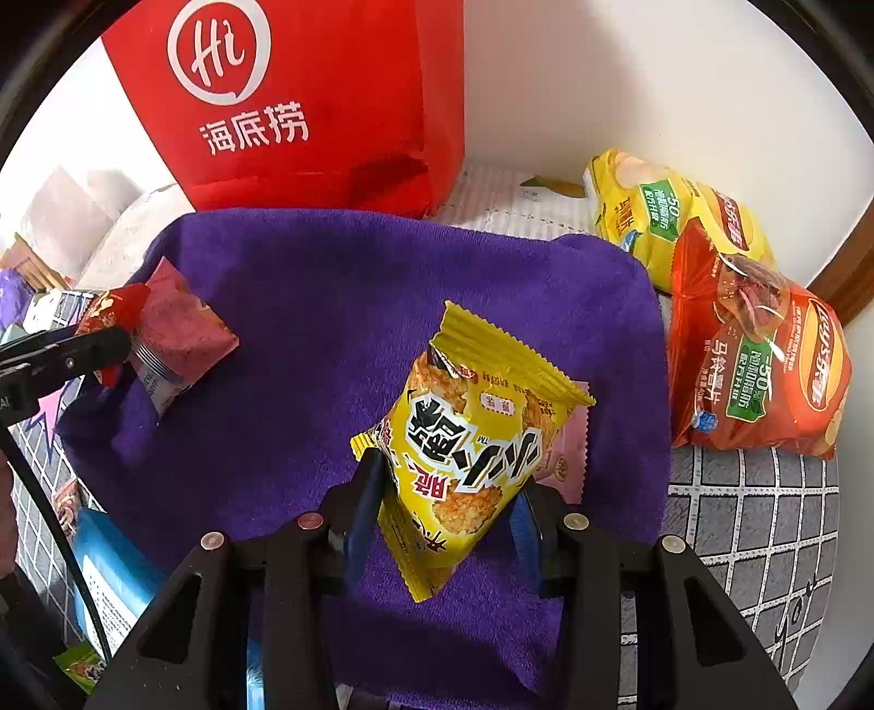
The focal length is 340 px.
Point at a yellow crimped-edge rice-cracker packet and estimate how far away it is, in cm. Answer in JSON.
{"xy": [469, 453], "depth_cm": 7.4}
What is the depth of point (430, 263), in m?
0.17
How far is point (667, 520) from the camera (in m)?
0.13
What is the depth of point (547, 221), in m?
0.22
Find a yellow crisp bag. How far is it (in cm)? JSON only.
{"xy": [655, 213], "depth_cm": 15.0}
